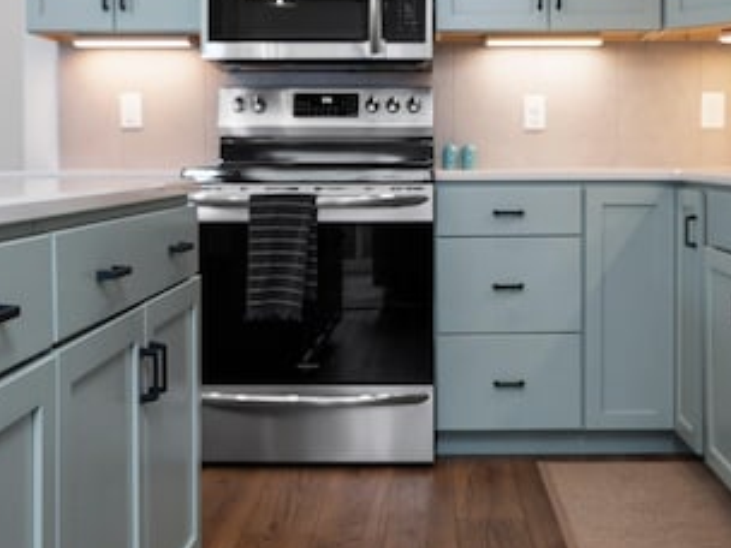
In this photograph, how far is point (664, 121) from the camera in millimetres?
3233

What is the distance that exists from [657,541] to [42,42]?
2723 millimetres

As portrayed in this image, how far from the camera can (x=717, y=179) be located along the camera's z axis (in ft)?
7.69

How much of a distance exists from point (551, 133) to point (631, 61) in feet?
1.34

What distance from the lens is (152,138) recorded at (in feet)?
11.2

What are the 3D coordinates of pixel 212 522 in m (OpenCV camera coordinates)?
(-0.40, 0.64, 2.49)

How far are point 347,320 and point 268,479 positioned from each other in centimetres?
52

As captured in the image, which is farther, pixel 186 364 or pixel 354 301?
pixel 354 301

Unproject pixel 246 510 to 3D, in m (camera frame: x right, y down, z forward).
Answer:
(-0.32, 0.63, 2.56)

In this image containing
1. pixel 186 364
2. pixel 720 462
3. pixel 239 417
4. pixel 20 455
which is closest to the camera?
pixel 20 455

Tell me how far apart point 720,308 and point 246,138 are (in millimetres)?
1700

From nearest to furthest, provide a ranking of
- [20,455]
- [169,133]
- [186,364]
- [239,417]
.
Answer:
[20,455] < [186,364] < [239,417] < [169,133]

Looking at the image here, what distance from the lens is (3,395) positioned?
1.08m

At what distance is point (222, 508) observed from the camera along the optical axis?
8.48 feet

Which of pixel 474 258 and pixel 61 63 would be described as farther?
pixel 61 63

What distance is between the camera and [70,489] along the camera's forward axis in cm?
129

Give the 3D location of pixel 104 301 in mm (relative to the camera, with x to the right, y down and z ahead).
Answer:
(-394, 36, 1400)

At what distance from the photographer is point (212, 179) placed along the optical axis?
2.90 metres

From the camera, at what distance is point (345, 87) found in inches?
124

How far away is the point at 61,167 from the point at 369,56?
1337 millimetres

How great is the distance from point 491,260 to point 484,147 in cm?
66

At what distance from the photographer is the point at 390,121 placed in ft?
10.2
